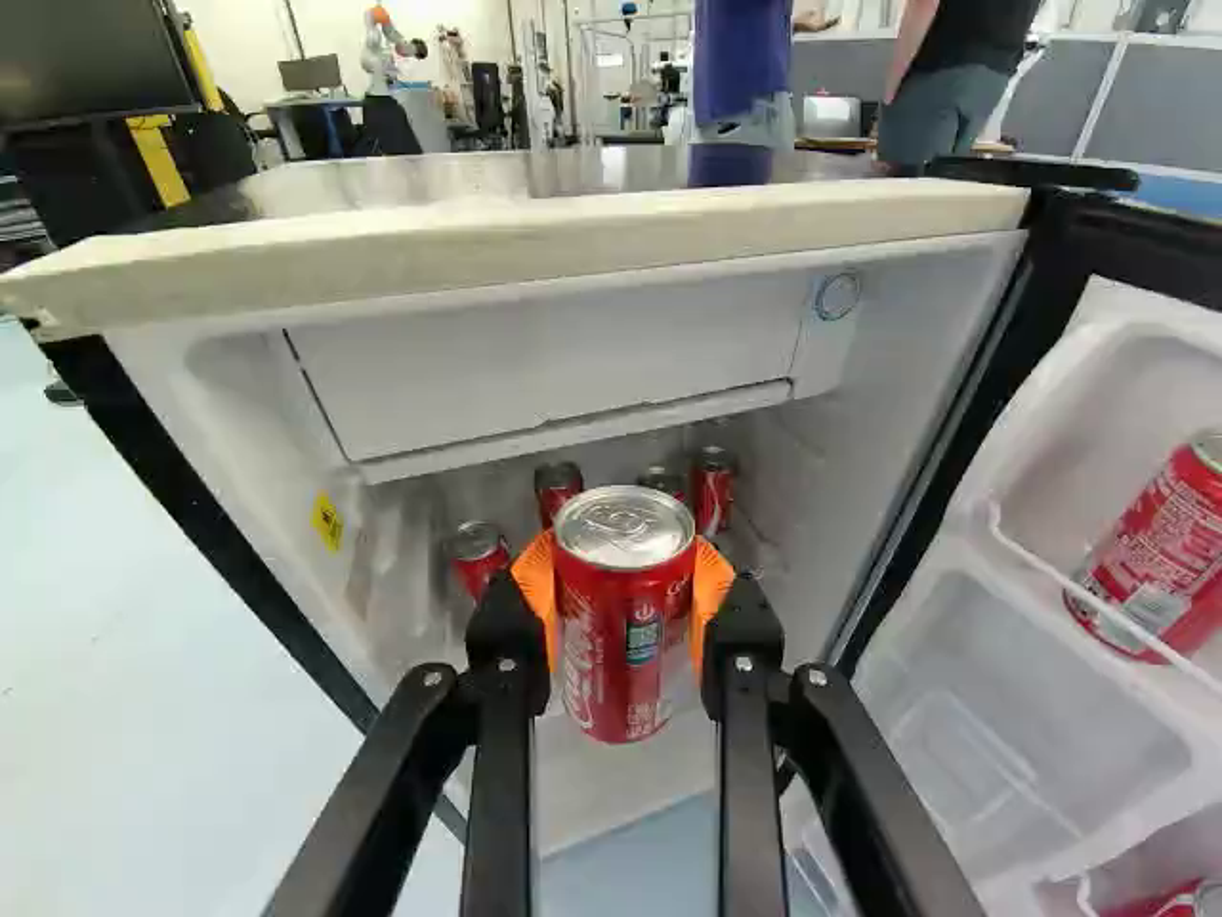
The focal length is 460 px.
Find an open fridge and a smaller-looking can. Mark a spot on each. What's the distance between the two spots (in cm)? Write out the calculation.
Open fridge: at (526, 230), depth ~ 17.2 cm
Smaller-looking can: at (480, 554), depth ~ 43.9 cm
Difference in the image plane ~ 19.8 cm
Depth difference = 43.9 - 17.2 = 26.7 cm
Straight-line distance = sqrt(difference in the image plane**2 + depth difference**2) = sqrt(19.8**2 + 26.7**2) = 33.2 cm
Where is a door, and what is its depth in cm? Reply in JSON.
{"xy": [974, 669], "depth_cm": 29.3}
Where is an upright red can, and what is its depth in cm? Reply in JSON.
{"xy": [629, 640], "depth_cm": 17.6}
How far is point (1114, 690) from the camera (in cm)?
22.4
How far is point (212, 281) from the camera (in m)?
0.151
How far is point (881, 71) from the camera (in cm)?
228.3
